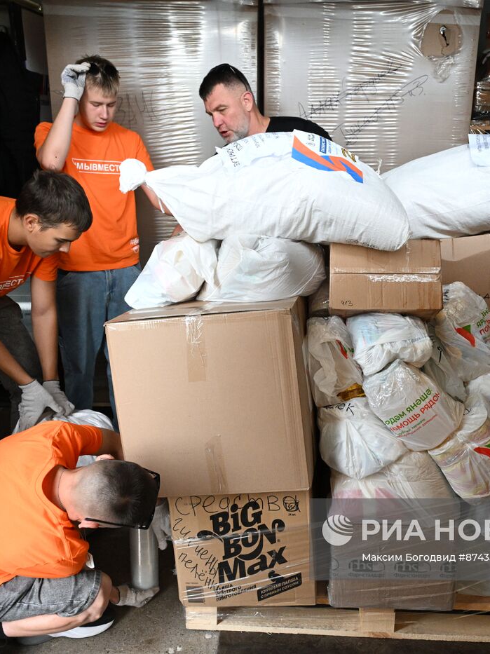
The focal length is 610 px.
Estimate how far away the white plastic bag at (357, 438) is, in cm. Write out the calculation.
Opposite edges: (322, 407), (376, 473)
Real span ~ 24.4 cm
Span in the image = sqrt((376 - 322)**2 + (473 - 407)**2) = 85 px
Distance = focal length * real span / span in the image = 610 * 24.4 / 85 = 175.1 cm
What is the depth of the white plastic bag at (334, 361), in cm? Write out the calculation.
Opposite edges: (327, 316), (340, 403)
Real span ~ 25.5 cm
Span in the image = sqrt((340 - 327)**2 + (403 - 316)**2) = 88 px
Distance = focal length * real span / span in the image = 610 * 25.5 / 88 = 176.8 cm
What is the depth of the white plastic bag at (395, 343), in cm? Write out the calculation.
Opposite edges: (352, 343), (432, 343)
Real span ~ 22.9 cm
Span in the image = 432 - 352 = 80 px
Distance = focal length * real span / span in the image = 610 * 22.9 / 80 = 174.6 cm
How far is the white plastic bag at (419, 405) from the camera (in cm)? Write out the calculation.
Opposite edges: (376, 373), (446, 440)
Real span ~ 26.7 cm
Span in the image = sqrt((446 - 376)**2 + (440 - 373)**2) = 97 px
Distance = focal length * real span / span in the image = 610 * 26.7 / 97 = 167.9 cm
